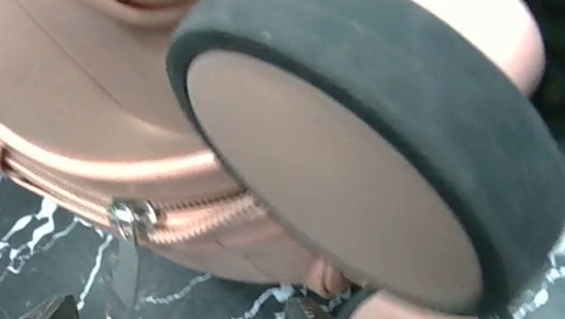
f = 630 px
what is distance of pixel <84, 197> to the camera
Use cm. ~16.4 centimetres.
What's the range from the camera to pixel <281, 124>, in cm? ~7.4 centimetres.
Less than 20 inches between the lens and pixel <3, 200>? Yes.
